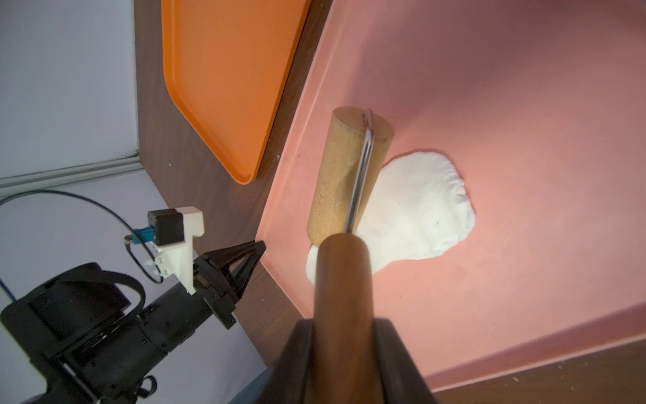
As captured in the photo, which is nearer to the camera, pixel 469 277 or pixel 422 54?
pixel 422 54

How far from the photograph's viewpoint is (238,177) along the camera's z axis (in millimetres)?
338

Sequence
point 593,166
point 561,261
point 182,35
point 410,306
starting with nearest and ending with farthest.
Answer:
point 593,166 → point 561,261 → point 410,306 → point 182,35

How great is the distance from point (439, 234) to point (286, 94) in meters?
0.200

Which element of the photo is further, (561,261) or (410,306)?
(410,306)

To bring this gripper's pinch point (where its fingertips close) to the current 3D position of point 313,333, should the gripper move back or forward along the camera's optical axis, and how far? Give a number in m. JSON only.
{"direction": "back", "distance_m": 0.019}

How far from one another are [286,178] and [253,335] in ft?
1.427

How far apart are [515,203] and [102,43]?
0.667 meters

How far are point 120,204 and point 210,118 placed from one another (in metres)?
0.480

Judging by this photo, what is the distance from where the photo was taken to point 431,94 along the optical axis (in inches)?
6.37

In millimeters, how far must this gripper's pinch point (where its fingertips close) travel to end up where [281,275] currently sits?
286

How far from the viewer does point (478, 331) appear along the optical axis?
197mm

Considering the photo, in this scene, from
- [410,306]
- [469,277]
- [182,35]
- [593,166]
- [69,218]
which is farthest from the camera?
[69,218]

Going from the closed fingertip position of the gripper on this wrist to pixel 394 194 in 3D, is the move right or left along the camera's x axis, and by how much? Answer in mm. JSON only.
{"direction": "right", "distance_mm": 59}

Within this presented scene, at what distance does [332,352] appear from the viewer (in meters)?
0.068

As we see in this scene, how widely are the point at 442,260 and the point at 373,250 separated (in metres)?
0.064

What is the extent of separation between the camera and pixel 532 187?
14.5 cm

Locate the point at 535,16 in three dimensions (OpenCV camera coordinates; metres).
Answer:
(0.112, -0.093, 0.122)

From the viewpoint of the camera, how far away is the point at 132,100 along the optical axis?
1.784ft

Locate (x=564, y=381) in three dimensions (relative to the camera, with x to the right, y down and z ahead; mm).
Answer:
(178, 126, 169)

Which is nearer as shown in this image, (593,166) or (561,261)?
(593,166)

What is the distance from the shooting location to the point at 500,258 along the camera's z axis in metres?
0.169

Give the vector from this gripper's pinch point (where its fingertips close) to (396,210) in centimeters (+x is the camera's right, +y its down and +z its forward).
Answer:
(6.2, -4.3, 11.1)

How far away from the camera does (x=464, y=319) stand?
20.2 centimetres

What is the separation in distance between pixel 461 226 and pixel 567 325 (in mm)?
90

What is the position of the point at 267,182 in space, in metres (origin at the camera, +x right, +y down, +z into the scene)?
(-0.083, -0.025, 0.314)

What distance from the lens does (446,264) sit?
196mm
